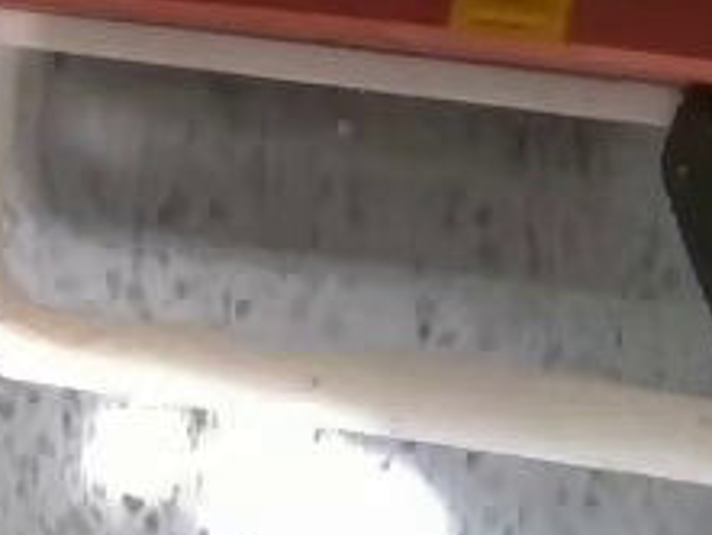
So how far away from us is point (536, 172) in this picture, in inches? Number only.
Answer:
7.5
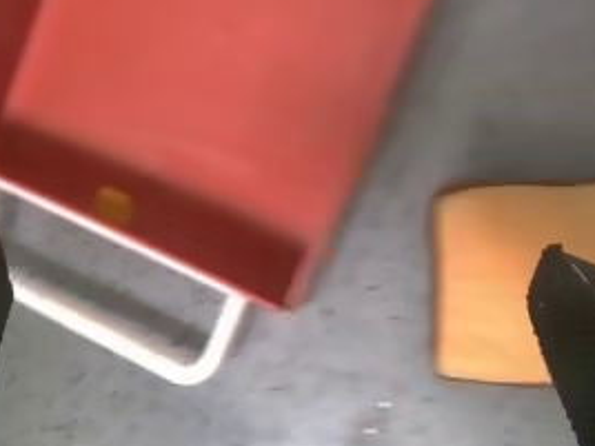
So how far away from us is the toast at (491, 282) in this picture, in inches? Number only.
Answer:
12.1
